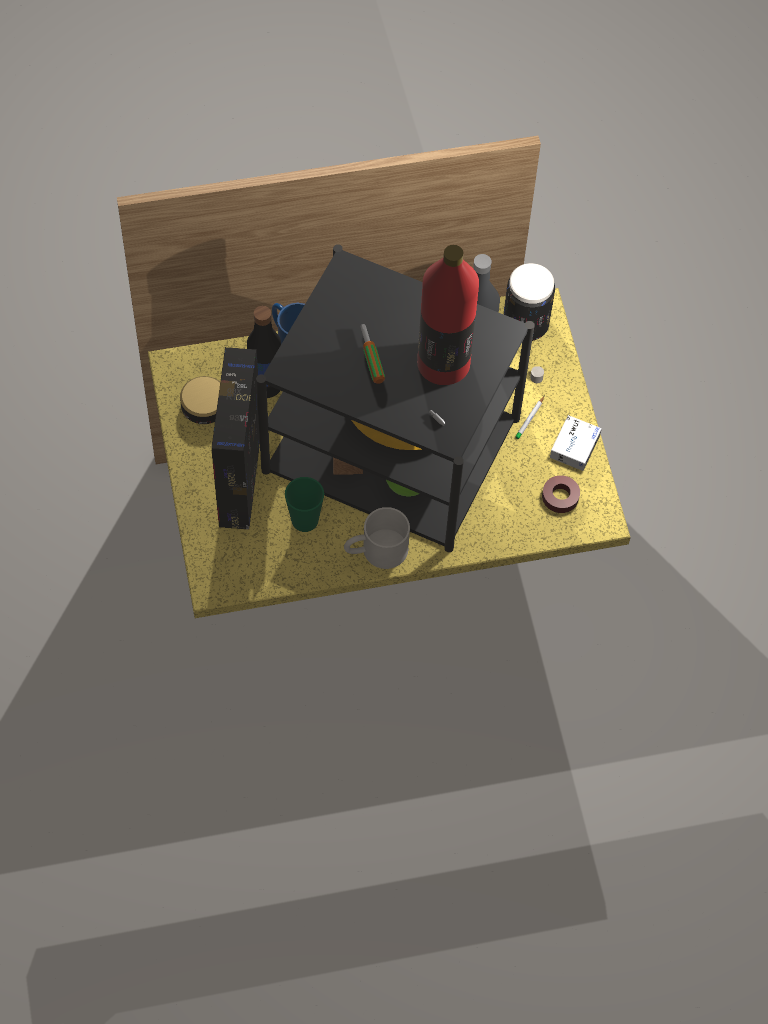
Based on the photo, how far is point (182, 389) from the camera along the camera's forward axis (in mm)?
3764

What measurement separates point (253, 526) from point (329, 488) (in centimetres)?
15.0

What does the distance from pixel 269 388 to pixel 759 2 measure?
7.330 ft

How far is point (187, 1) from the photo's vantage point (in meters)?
5.306

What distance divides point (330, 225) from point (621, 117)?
1.402 m

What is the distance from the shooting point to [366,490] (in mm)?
3699

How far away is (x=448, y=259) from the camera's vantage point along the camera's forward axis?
320.1 cm

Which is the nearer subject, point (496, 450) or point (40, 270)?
point (496, 450)

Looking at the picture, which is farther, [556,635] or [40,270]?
[40,270]

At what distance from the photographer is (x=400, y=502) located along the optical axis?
12.104 ft

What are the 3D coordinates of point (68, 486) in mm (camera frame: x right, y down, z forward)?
(-695, -56, 4634)

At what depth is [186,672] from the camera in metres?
4.428

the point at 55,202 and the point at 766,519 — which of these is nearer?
the point at 766,519

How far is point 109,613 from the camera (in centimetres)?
448.9

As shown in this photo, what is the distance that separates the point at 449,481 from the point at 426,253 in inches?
30.32

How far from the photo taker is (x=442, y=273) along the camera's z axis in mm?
3231

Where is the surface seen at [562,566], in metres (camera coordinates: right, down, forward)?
(0.388, 0.118, 4.568)
